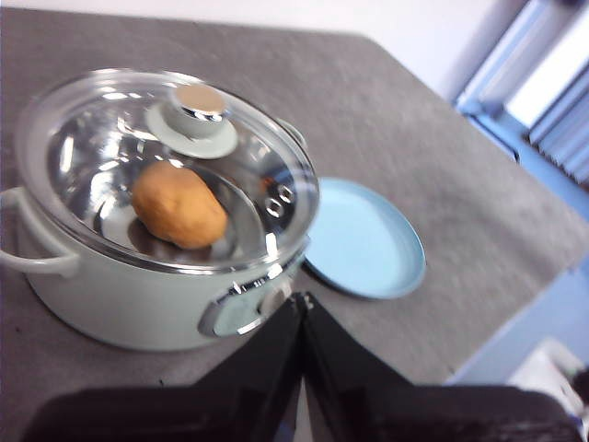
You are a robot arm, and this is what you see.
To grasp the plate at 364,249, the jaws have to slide right.
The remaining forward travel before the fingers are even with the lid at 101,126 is 10.6 inches.
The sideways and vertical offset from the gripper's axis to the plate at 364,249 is 3.4 inches right and 6.3 inches down.
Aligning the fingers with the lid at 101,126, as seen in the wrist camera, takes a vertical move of 0.8 inches up.
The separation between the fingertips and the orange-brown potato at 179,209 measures 9.8 inches.
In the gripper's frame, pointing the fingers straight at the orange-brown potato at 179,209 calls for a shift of 4.1 inches left and 1.7 inches down.
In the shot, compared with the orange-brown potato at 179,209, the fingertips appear lower.
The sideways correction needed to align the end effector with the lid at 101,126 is 7.1 inches left.
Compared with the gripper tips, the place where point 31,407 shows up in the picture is lower.
